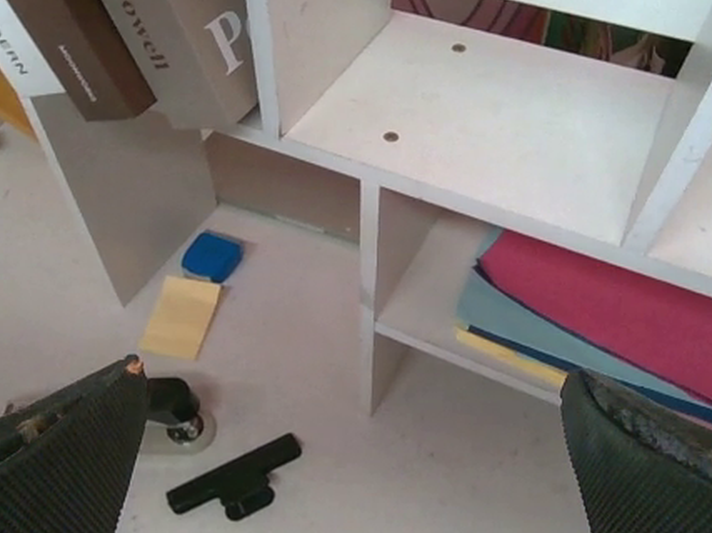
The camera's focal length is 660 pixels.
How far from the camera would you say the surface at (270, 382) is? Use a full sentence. The surface at (270, 382) is at a depth of 533mm.
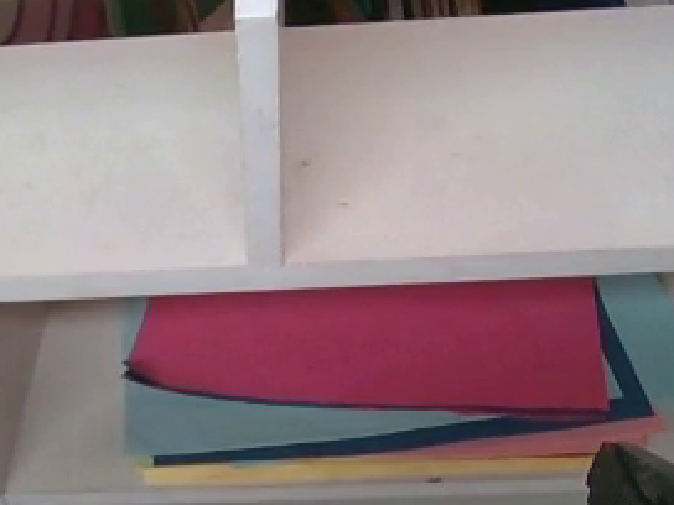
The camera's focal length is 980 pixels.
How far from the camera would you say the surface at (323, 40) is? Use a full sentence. The surface at (323, 40) is at a depth of 409mm.
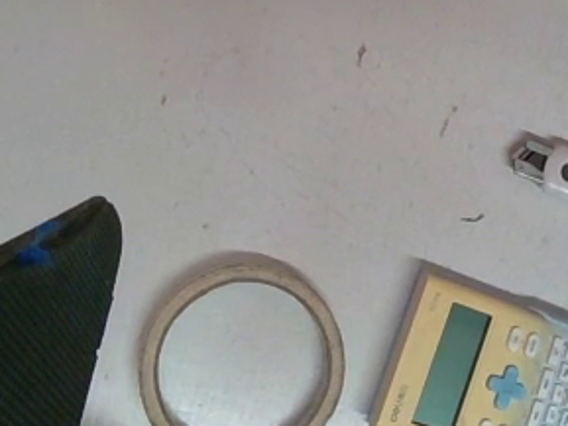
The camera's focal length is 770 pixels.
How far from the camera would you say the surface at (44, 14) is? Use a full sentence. The surface at (44, 14) is at a depth of 343mm.
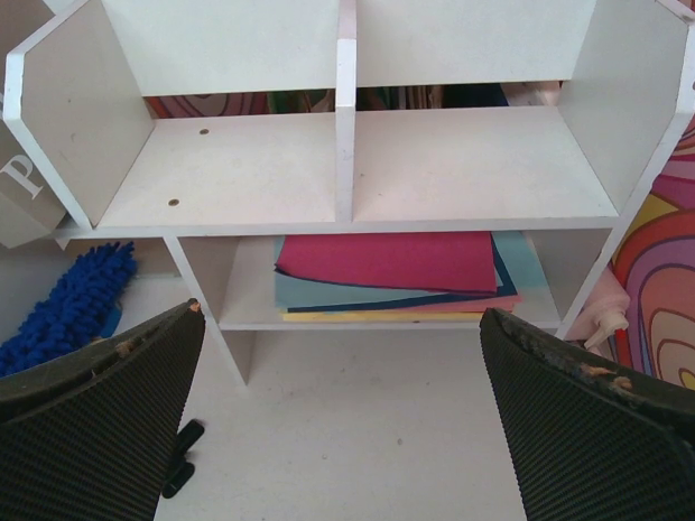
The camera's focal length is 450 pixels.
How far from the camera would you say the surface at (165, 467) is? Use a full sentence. The surface at (165, 467) is at a depth of 121mm.
